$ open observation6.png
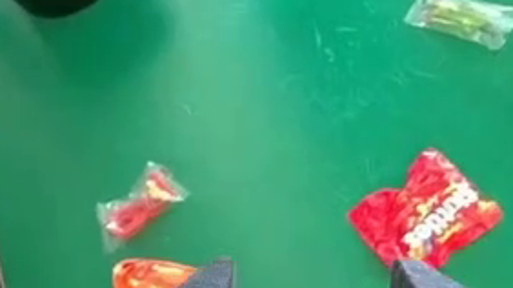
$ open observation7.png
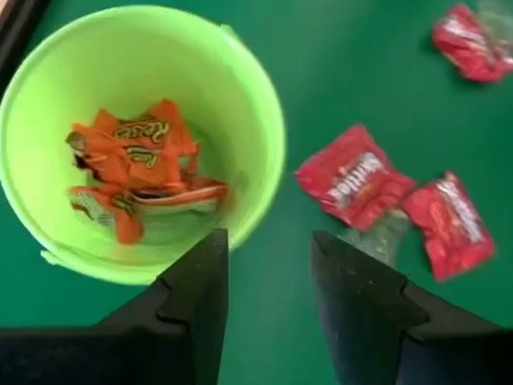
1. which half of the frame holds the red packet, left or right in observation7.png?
right
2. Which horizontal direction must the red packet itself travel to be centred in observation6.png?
right
